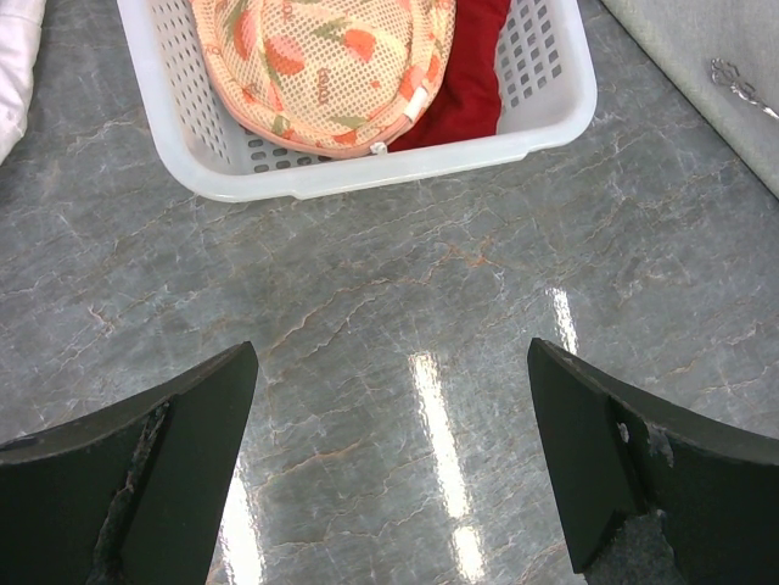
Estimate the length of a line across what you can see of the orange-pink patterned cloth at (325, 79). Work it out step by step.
Physical size ~ 15.8 cm
Endpoints: (211, 79), (442, 79)
Apparent size = 442 - 211 = 231 px
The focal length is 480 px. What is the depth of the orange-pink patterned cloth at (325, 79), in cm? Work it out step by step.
Depth = focal length * physical size / apparent size = 480 * 15.8 / 231 = 32.8 cm
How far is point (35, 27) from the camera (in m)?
0.32
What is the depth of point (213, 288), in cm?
33.6
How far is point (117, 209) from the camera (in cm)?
32.6
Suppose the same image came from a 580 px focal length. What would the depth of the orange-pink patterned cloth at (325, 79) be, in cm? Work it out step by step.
Depth = focal length * physical size / apparent size = 580 * 15.8 / 231 = 39.7 cm
